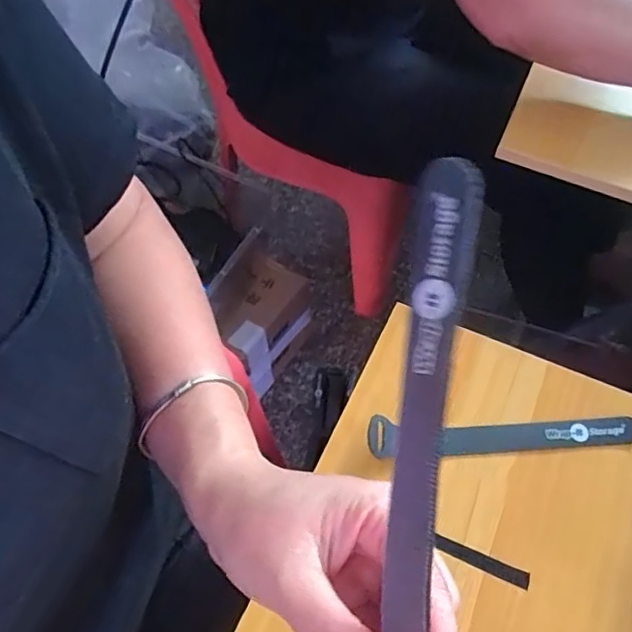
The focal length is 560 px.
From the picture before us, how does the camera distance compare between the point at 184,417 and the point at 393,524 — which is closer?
the point at 393,524

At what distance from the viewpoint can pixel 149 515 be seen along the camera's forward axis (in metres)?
0.330

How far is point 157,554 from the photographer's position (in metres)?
0.358

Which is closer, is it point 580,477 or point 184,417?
point 184,417

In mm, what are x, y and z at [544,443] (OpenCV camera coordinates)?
(159, 89, 366)

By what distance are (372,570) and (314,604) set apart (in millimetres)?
36

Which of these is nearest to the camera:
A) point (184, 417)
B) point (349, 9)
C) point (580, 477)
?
point (184, 417)

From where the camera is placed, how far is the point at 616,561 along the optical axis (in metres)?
0.324

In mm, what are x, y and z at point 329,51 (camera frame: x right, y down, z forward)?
(22, -312, 698)

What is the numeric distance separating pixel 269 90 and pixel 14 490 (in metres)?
0.679

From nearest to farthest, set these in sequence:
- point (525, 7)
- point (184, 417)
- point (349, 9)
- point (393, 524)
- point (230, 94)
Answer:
point (393, 524) → point (184, 417) → point (525, 7) → point (349, 9) → point (230, 94)

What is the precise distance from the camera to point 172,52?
1.144m

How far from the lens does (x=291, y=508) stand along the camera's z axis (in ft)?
0.707

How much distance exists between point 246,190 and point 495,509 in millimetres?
907

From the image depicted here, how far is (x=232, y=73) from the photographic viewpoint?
806 mm

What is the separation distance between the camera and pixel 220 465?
244 millimetres

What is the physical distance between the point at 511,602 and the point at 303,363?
0.680 metres

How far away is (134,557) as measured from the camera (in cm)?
32.7

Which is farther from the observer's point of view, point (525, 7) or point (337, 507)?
point (525, 7)

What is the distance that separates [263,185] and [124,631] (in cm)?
91.5

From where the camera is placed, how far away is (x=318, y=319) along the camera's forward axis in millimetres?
1008

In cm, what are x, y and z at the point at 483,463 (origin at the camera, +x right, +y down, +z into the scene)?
(11.3, 9.9, 35.7)

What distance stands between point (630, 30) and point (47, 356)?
0.472 metres
